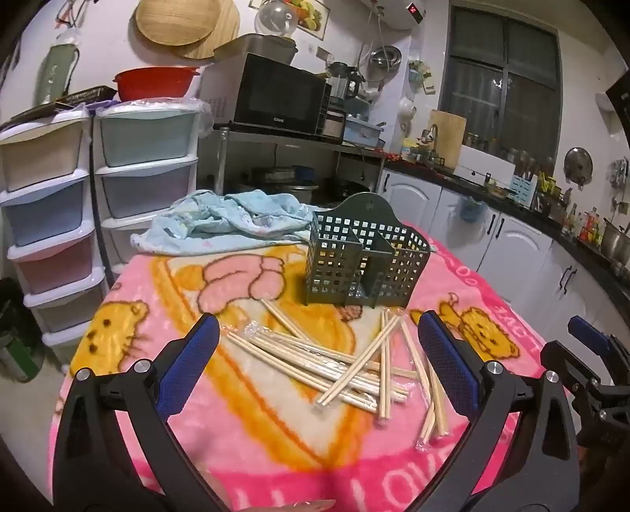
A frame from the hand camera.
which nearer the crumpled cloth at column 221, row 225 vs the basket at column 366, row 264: The basket.
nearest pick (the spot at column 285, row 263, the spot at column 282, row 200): The spot at column 285, row 263.
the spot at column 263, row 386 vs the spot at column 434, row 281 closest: The spot at column 263, row 386.
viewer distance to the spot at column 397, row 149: 181.7 centimeters.
